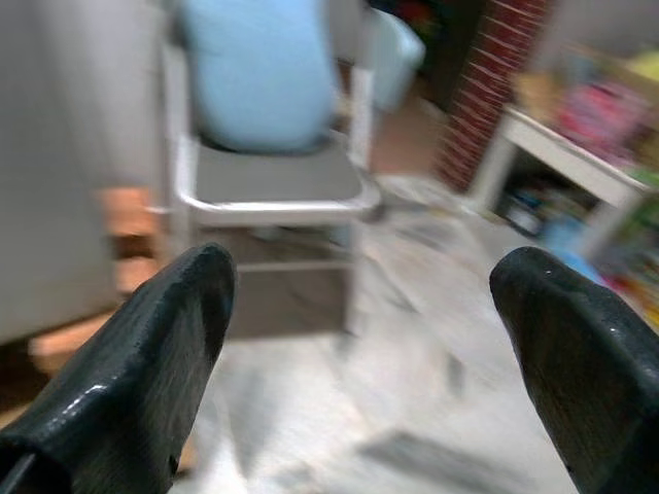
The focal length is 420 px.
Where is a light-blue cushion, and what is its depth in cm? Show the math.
Location: (264, 71)
Edge pixels: (193, 76), (336, 76)
Apparent span = 336 - 193 = 143 px
Actual span ≈ 30.0 cm
Depth = focal length * actual span / apparent span = 420 * 30.0 / 143 = 88.1 cm
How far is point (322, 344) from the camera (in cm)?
104.2
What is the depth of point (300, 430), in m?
0.875
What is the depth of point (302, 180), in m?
0.864
